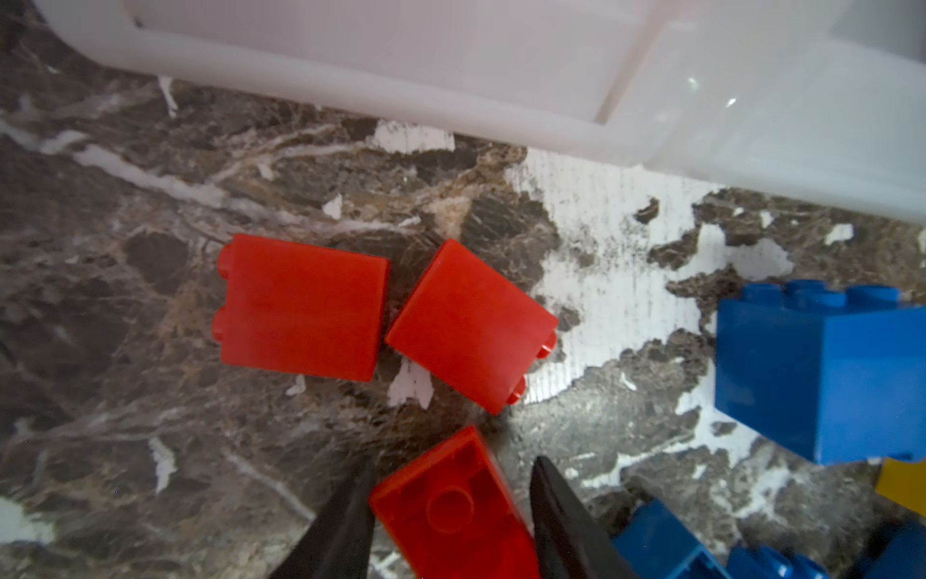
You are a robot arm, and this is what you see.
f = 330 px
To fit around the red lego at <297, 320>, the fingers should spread 3.9 centimeters.
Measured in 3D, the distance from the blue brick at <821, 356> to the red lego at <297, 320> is 13.6 centimeters.
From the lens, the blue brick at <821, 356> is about 8.5 centimeters away.
